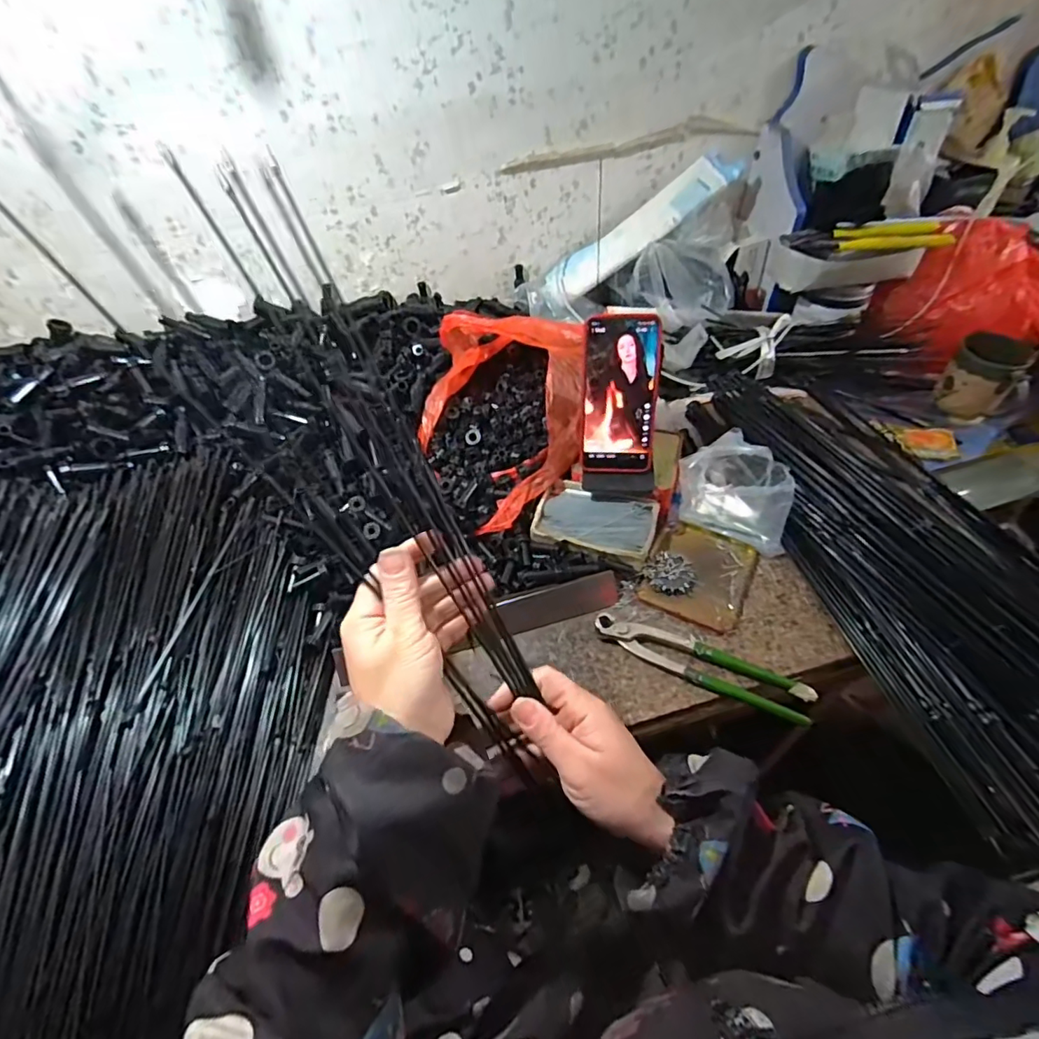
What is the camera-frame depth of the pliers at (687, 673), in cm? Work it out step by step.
Edges: (596, 628), (808, 717)
Physical size across the view: about 21.6 cm
Size in pixels = sqrt((808 - 596)^2 + (717 - 628)^2) = 230 px
Focal length: about 530 px
Distance from the camera = focal length * physical size / size in pixels = 530 * 21.6 / 230 = 49.8 cm
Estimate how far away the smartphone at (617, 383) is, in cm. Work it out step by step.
Edges: (624, 312), (620, 473)
Physical size across the view: about 17.1 cm
Size in pixels = sqrt((624 - 620)^2 + (473 - 312)^2) = 161 px
Distance from the camera = focal length * physical size / size in pixels = 530 * 17.1 / 161 = 56.3 cm
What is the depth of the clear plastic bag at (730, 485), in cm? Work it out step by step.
Edges: (736, 429), (736, 540)
Physical size across the view: about 12.3 cm
Size in pixels = 540 - 429 = 111 px
Distance from the camera = focal length * physical size / size in pixels = 530 * 12.3 / 111 = 58.7 cm
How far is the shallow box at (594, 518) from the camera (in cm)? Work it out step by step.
Edges: (535, 510), (655, 535)
Physical size across the view: about 13.6 cm
Size in pixels = sqrt((655 - 535)^2 + (535 - 510)^2) = 123 px
Distance from the camera = focal length * physical size / size in pixels = 530 * 13.6 / 123 = 58.6 cm
